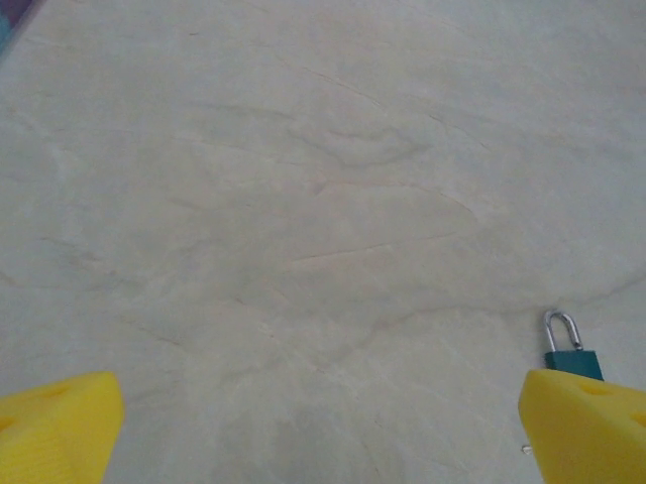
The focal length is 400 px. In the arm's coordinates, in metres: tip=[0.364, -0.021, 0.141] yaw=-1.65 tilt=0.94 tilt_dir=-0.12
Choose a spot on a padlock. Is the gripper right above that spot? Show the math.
Padlock: at (572, 351)
Where the gripper would land: (306, 423)
Error right in the image ≈ 0.142 m
Error up in the image ≈ 0.033 m
Image right, in the arm's axes = (cos(yaw), sin(yaw)) = (cos(-1.65), sin(-1.65)) = (-0.079, -0.997)
Image up, in the arm's axes = (-sin(yaw), cos(yaw)) = (0.997, -0.079)
Move = error right × image right + error up × image up = 0.142 × (-0.079, -0.997) + 0.033 × (0.997, -0.079) = (0.022, -0.144) m
Target = tip + move = (0.364, -0.021) + (0.022, -0.144) = (0.386, -0.165) m
Length of the move = √(0.022² + (-0.144)²) = 0.146 m
Lined up (within 0.02 m)? 0.146 ≥ 0.02, so no
